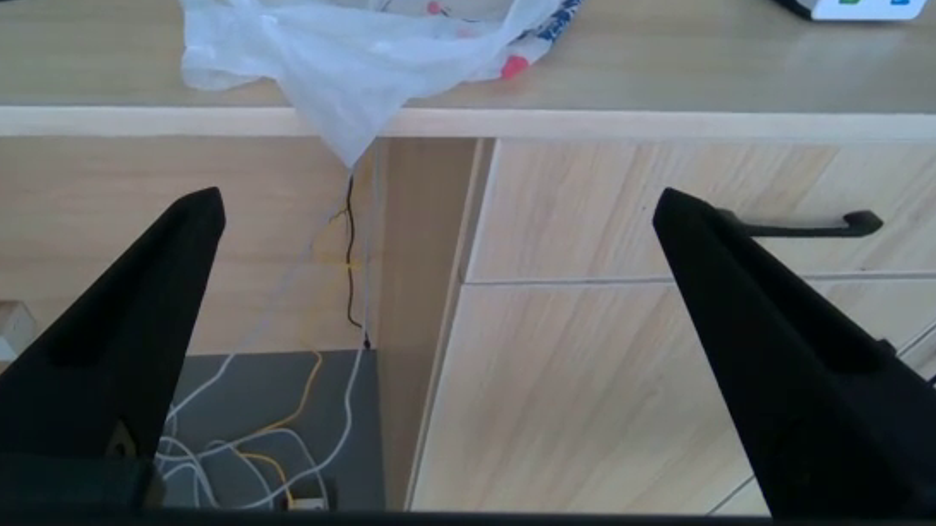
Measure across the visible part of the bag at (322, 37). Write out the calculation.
Real size: about 22.2 cm
Opposite edges: (186, 37), (558, 37)
Size in the image = 558 - 186 = 372 px
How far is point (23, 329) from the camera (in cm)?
108.7
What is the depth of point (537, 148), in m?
0.341
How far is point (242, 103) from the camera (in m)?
0.303
